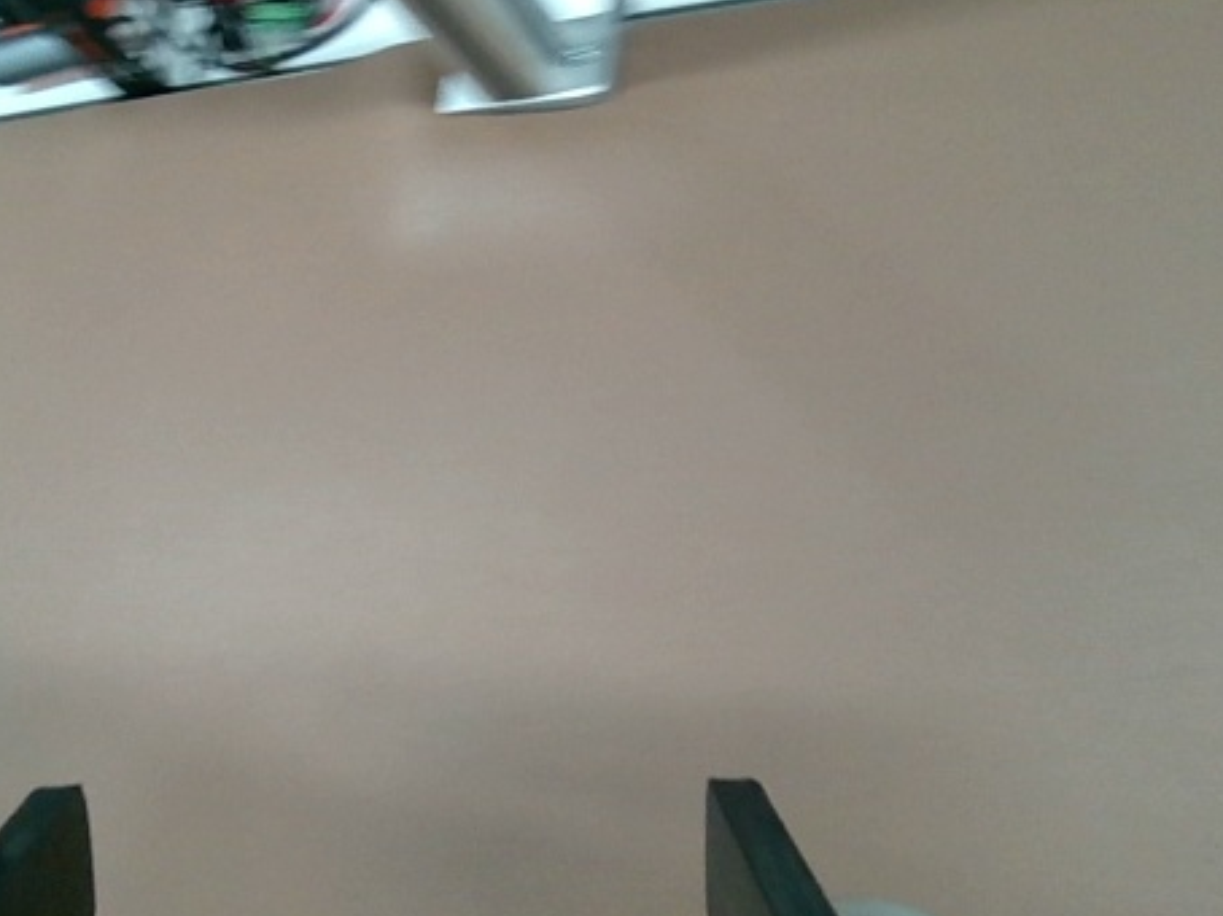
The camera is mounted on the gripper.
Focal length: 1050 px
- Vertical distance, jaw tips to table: 0.234 metres.
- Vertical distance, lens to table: 0.381 metres.
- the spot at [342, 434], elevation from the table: 0.000 metres.
